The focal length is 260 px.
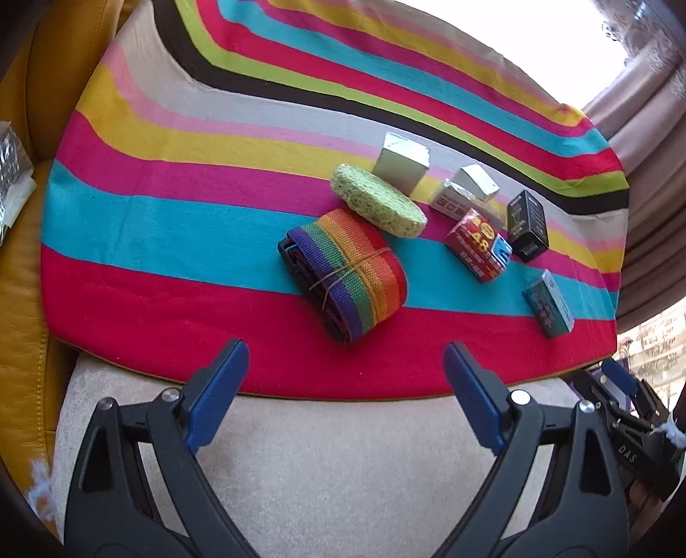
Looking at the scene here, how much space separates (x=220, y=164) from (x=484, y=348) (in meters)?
0.270

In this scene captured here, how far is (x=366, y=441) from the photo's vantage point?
0.445ft

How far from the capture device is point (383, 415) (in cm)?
14.6

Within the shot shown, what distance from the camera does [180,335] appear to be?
0.132 metres

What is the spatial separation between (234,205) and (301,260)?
0.076 metres

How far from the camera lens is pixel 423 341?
17.8 centimetres

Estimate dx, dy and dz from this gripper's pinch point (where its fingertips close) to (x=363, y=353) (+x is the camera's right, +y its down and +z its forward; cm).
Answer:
(1.1, 2.0, 3.1)

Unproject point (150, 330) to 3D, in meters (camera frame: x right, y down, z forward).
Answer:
(-0.121, 0.038, 0.126)

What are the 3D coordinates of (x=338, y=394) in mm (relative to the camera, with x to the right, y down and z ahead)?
(-5, 75, 146)

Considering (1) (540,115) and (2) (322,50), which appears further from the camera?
(1) (540,115)

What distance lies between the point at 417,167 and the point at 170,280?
20.9 centimetres

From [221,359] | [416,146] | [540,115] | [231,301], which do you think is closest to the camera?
[221,359]

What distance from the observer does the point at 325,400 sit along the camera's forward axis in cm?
14.4

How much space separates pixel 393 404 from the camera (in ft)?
0.499

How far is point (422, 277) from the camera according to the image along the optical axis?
20.2cm

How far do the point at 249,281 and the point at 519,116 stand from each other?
0.619 meters

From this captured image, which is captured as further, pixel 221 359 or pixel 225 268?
pixel 225 268

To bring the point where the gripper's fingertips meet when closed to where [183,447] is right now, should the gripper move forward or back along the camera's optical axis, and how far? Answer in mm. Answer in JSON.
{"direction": "back", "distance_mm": 84}

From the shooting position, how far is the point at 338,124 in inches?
10.39

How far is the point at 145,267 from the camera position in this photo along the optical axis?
14.1cm

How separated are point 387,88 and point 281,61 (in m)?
0.172

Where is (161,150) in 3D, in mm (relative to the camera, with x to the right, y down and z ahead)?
(-171, -109, 181)

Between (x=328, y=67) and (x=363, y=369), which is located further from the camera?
(x=328, y=67)

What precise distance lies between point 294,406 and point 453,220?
21.6cm

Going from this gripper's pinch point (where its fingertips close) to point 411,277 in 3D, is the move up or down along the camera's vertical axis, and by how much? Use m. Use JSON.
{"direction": "up", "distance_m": 0.028}

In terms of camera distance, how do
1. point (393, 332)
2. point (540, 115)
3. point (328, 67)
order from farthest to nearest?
point (540, 115), point (328, 67), point (393, 332)

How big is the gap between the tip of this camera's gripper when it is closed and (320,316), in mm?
37
